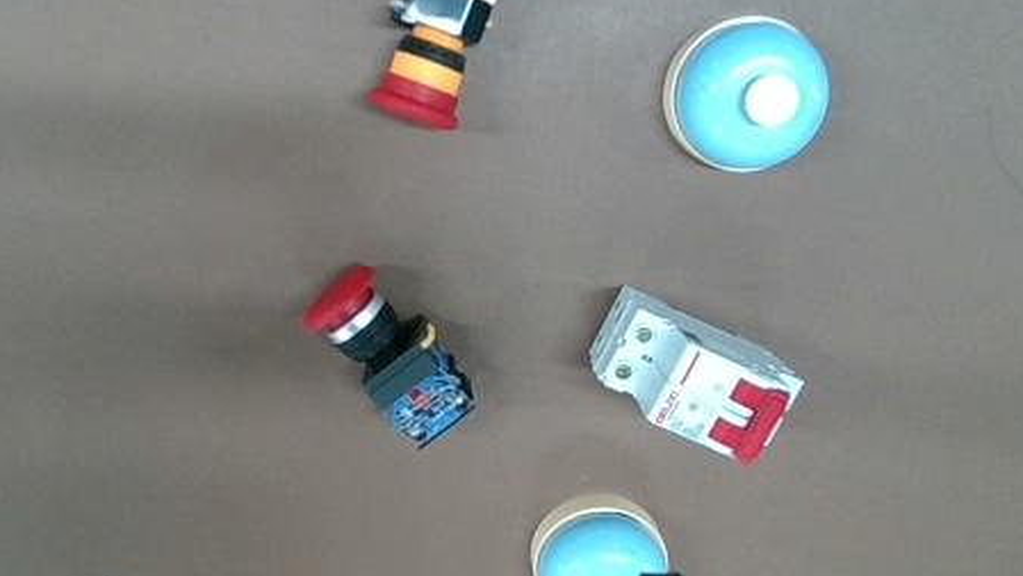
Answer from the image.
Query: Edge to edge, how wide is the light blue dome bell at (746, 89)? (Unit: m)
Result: 0.062
